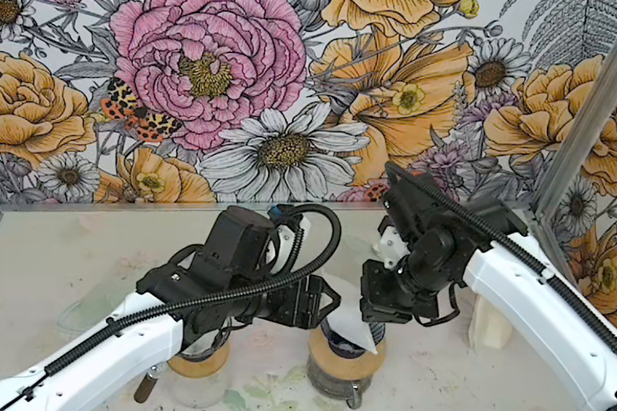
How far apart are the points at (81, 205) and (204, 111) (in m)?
0.37
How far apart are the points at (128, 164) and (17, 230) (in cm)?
26.9
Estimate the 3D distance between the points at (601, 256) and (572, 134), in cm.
24.2
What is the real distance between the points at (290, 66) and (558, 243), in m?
0.69
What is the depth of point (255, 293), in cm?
55.4
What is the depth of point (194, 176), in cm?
122.5
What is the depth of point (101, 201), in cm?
128.3
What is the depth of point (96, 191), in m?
1.25
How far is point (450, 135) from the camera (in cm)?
114.9
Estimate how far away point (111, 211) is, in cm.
127.5
